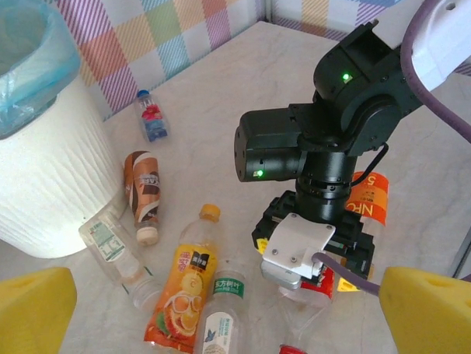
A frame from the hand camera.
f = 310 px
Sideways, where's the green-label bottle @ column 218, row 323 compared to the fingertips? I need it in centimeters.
0.8 cm to the left
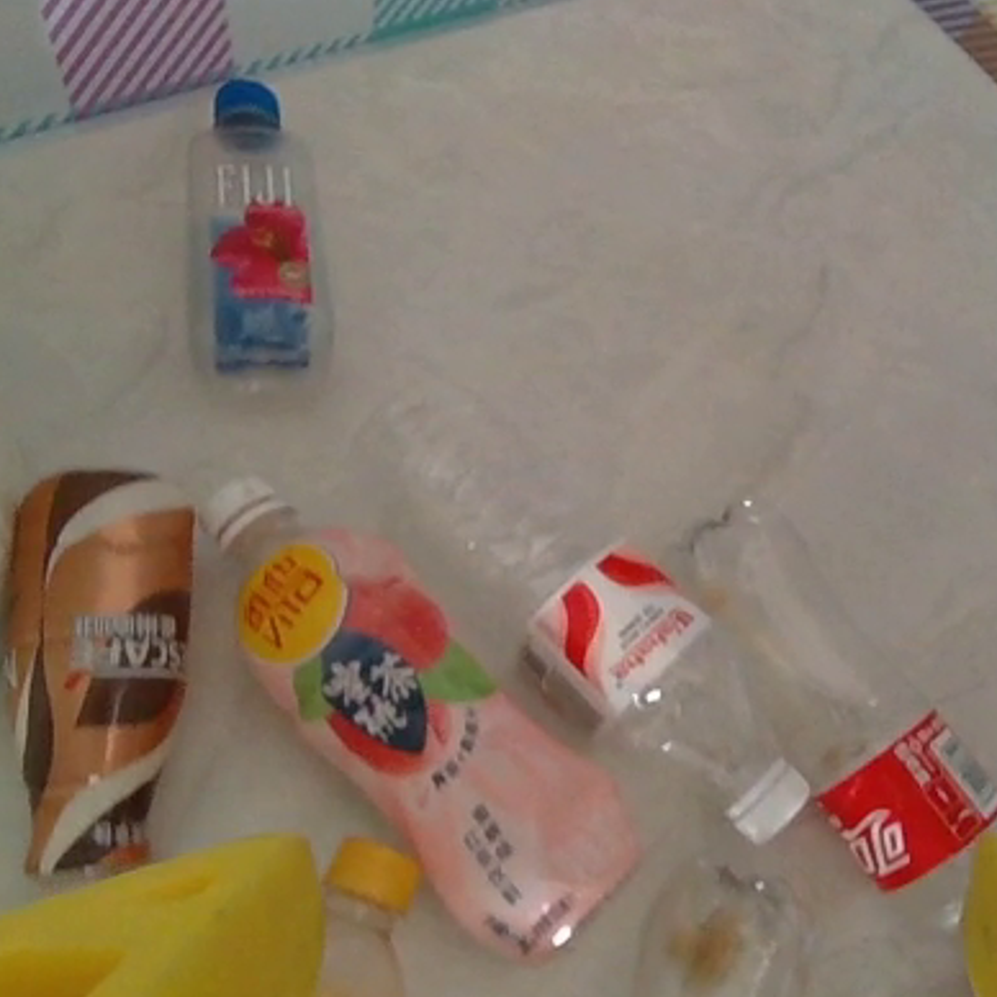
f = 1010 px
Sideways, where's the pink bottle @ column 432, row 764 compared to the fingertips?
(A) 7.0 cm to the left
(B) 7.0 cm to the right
A
